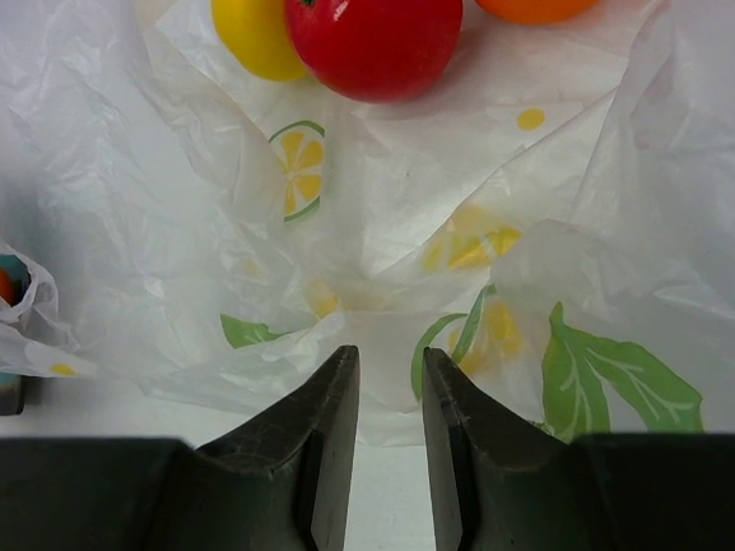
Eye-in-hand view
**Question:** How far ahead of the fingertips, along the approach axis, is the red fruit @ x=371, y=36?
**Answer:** 131 millimetres.

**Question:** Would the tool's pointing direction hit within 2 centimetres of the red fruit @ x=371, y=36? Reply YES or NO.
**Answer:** NO.

